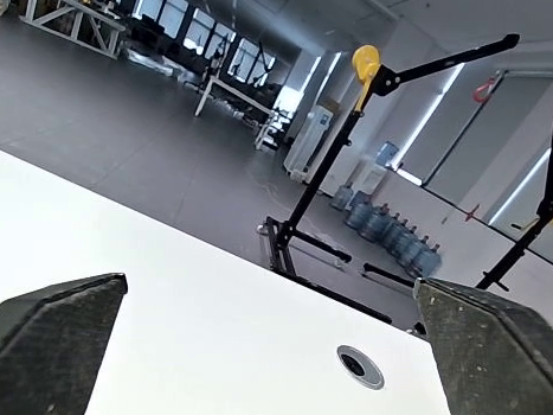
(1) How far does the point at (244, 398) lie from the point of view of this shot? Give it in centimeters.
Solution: That's 24.9 cm.
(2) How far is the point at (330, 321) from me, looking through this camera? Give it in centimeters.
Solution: Somewhere near 43.2 cm.
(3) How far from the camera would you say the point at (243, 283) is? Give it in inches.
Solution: Looks like 15.9 in.
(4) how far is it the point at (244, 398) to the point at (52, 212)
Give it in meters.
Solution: Approximately 0.248 m.
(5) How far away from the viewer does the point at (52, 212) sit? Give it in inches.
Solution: The camera is 13.5 in from the point at (52, 212).
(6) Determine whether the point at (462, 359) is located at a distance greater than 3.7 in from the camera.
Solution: nope
